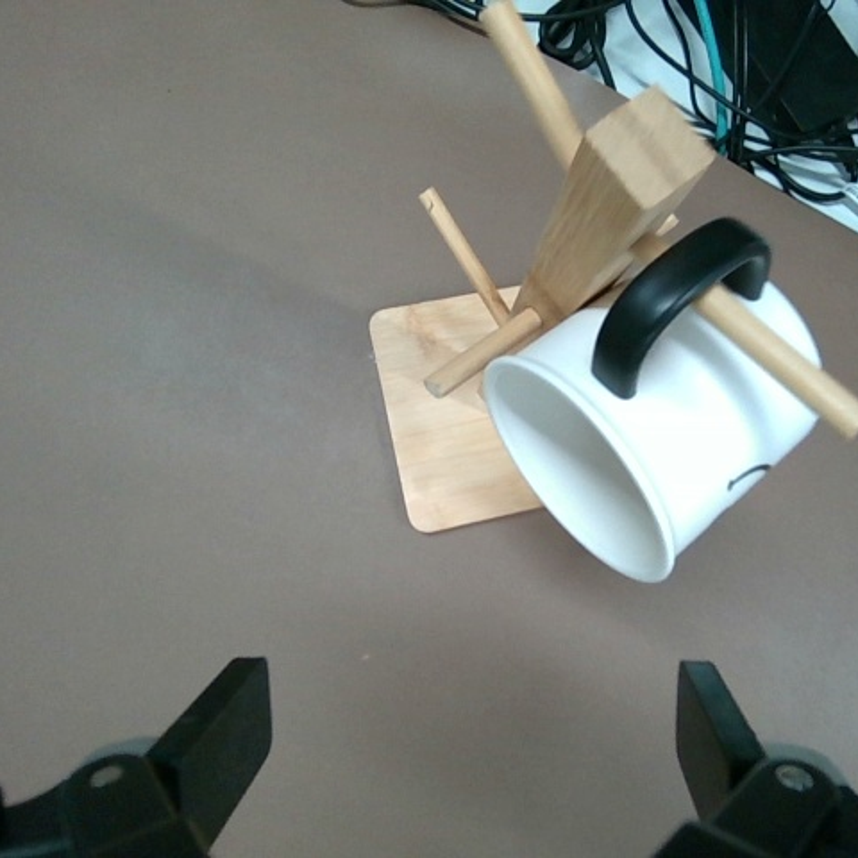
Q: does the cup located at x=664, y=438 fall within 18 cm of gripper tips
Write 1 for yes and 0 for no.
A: 1
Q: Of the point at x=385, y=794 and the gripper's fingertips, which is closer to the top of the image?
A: the gripper's fingertips
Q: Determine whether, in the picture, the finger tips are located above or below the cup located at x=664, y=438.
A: below
